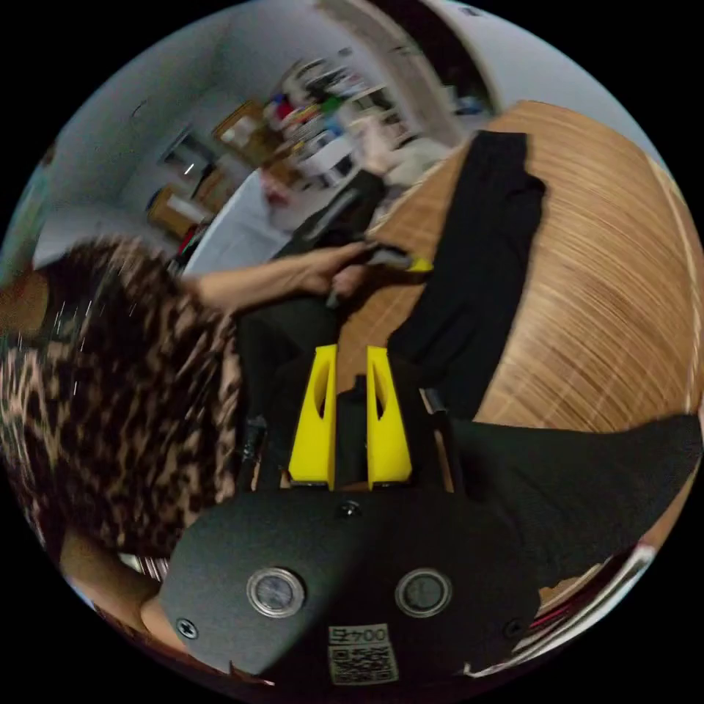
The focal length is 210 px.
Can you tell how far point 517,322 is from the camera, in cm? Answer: Approx. 25.1 centimetres
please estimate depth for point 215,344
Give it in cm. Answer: Approx. 21.2 centimetres
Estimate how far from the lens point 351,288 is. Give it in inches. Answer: Approx. 13.9 inches
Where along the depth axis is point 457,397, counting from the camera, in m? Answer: Approx. 0.280 metres
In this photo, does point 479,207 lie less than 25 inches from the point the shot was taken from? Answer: Yes
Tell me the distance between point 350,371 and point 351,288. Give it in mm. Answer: Approx. 161 millimetres
